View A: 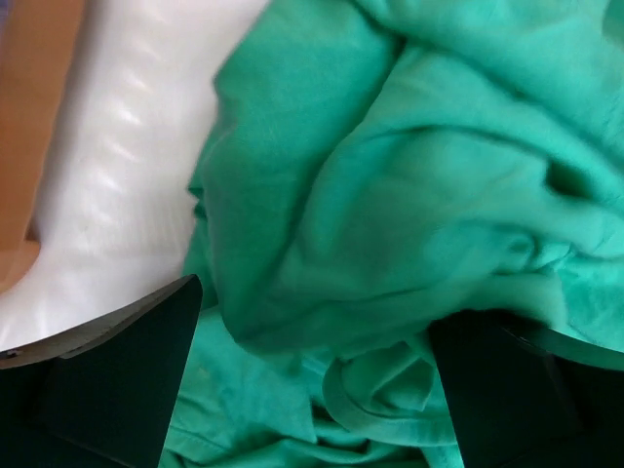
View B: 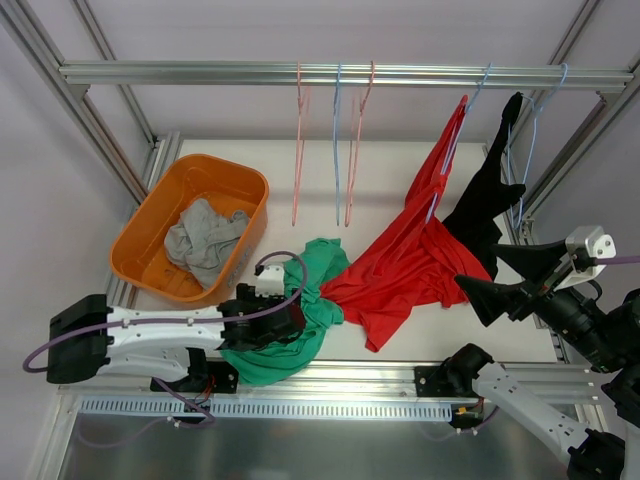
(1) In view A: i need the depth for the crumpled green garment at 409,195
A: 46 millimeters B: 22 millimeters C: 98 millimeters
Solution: C
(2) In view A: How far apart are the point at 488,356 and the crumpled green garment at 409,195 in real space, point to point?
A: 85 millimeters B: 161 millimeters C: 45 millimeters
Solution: C
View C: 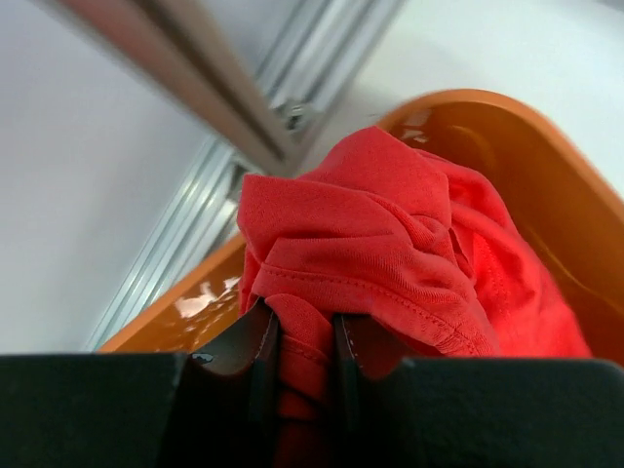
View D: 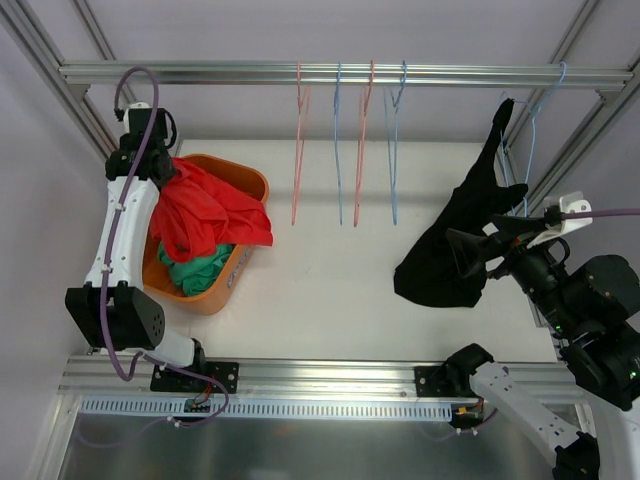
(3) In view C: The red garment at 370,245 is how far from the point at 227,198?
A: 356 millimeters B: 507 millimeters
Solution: A
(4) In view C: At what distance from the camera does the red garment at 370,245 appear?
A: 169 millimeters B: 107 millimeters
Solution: B
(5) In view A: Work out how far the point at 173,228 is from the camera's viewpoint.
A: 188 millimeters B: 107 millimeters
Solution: A
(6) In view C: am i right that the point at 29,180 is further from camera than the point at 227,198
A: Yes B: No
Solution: B
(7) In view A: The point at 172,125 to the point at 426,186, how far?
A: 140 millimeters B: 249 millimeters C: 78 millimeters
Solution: A
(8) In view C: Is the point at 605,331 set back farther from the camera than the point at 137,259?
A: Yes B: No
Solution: B
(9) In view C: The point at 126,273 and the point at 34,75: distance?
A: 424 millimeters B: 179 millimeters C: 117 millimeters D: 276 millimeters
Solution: D
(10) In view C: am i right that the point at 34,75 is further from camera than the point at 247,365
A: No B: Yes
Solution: B
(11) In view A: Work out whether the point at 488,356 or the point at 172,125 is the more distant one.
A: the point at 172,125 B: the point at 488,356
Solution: A
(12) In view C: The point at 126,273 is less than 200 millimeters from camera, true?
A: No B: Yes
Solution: A
